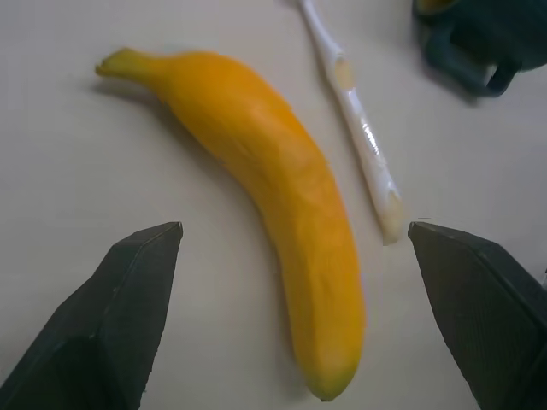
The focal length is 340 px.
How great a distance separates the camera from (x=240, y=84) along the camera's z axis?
0.140 meters

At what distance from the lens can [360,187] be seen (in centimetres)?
19.5

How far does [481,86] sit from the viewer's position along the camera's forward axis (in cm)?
24.1

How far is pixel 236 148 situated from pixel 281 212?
34mm

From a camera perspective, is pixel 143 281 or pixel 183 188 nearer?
pixel 143 281

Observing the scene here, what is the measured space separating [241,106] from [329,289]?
86 mm

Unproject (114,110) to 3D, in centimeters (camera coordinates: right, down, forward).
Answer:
(-7.0, -4.2, 14.7)

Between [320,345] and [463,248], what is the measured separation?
0.289 feet

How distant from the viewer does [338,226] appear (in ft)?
0.494

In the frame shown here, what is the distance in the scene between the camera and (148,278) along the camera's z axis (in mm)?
74

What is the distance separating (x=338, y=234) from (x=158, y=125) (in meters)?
0.095

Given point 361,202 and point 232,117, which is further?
point 361,202

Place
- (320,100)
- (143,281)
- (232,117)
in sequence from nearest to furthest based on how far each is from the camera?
(143,281), (232,117), (320,100)

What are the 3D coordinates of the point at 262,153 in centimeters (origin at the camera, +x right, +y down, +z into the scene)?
(-0.4, -2.2, 14.2)

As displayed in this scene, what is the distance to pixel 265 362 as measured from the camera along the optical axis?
0.163 metres

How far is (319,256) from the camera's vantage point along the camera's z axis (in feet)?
0.479

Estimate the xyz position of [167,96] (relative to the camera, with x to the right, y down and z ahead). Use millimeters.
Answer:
(-45, -47, 142)

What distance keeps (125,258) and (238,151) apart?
83 millimetres

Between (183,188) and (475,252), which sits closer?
(475,252)

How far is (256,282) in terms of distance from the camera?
0.545ft

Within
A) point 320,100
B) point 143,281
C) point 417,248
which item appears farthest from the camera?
point 320,100

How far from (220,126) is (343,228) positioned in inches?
2.75

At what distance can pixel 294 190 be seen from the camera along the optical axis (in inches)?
5.68
